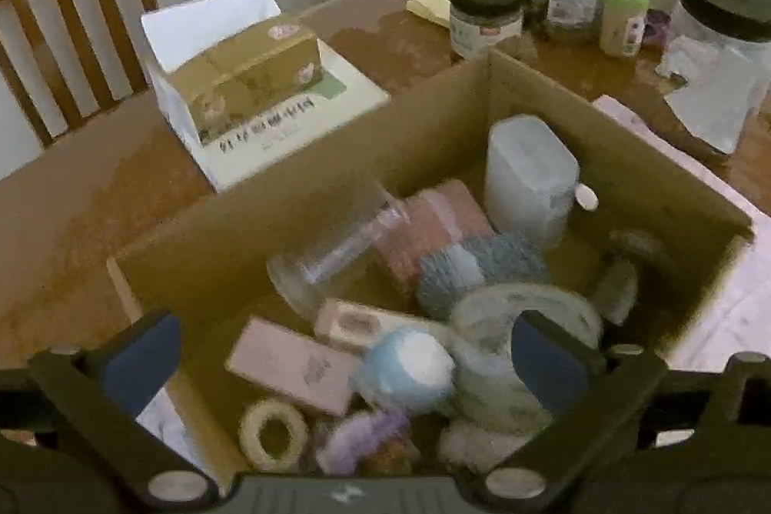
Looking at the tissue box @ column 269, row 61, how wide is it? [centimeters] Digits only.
7.0
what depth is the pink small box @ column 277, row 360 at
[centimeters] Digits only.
32.5
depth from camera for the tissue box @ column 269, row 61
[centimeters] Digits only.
47.2
